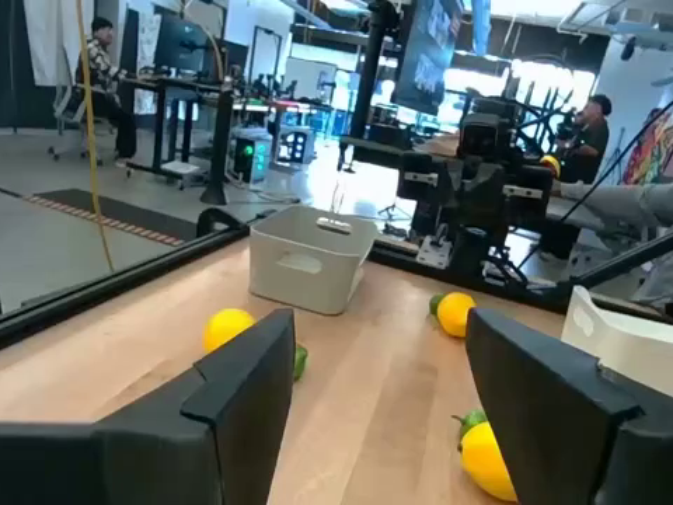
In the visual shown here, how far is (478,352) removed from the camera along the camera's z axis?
0.098 m

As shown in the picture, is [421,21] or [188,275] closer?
[188,275]

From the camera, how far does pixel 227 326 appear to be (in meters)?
0.395

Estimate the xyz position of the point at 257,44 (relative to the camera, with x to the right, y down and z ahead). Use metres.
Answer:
(-0.759, -1.988, 4.357)

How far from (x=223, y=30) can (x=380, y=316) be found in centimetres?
423.0

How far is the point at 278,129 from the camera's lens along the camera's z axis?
461.5 cm

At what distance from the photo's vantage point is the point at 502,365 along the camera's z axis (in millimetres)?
86

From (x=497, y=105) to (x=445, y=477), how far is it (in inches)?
19.15

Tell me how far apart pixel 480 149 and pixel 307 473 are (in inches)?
17.28

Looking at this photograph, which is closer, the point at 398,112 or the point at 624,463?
the point at 624,463

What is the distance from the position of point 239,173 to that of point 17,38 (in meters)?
2.691

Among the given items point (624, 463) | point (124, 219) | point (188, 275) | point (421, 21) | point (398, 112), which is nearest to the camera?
point (624, 463)

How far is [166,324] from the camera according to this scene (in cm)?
46.2

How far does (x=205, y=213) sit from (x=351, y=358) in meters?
0.429

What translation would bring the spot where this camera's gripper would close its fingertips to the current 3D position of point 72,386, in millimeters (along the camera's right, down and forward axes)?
(-215, 83, 239)

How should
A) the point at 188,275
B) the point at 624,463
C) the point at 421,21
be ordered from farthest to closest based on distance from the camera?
the point at 421,21 > the point at 188,275 > the point at 624,463

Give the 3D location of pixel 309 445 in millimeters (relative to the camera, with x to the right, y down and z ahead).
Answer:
(-21, 144, 338)

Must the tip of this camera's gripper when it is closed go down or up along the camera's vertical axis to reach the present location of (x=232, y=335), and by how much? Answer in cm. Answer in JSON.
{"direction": "down", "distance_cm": 5.1}

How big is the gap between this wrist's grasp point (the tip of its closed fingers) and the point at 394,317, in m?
0.482

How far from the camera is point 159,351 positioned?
41.5 cm

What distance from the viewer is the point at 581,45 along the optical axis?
4721 mm

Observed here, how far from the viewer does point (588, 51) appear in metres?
4.728

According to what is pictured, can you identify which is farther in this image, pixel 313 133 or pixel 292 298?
pixel 313 133

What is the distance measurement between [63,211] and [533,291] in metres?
3.479

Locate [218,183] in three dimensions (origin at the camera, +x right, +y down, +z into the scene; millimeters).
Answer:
(-1076, -628, 4141)

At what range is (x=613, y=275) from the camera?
0.685m

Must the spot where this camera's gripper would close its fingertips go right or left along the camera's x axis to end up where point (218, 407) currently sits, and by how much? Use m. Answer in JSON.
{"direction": "left", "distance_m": 0.027}
